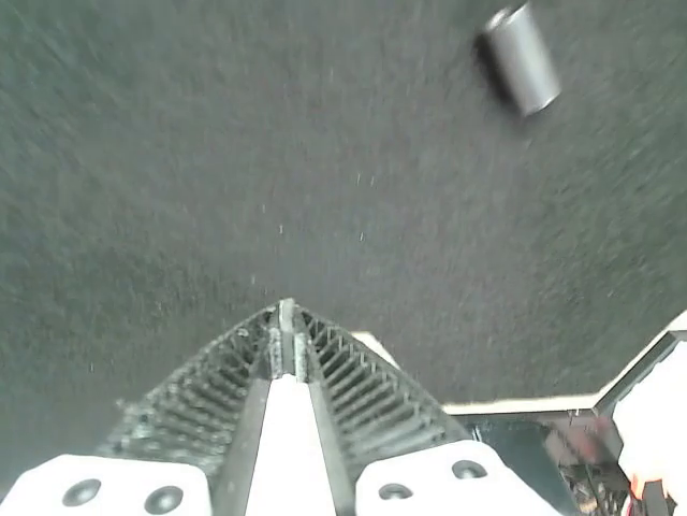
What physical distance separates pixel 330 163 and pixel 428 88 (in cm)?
4.8

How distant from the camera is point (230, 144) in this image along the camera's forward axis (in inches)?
7.70

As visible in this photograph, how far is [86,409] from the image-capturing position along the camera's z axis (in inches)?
9.77

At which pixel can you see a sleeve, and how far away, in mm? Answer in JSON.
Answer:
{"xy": [521, 59], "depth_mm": 176}

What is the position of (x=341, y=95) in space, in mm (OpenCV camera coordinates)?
(3, -60, 189)

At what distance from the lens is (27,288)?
8.67 inches

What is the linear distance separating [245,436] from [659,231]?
20.3cm

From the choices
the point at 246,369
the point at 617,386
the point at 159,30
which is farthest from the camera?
the point at 617,386

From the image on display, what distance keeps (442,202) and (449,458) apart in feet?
0.45

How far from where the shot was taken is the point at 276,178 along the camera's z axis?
0.20 m

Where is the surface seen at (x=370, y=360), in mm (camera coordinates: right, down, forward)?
(8, 24, 108)

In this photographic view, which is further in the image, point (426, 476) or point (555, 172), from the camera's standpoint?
point (555, 172)

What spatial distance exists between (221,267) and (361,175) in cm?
7.3

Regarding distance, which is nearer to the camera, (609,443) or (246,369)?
(246,369)

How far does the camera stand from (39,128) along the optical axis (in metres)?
0.19

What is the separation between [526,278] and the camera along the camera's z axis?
21.8 centimetres

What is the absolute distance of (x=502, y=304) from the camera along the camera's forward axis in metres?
0.22

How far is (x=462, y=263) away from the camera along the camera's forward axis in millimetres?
216
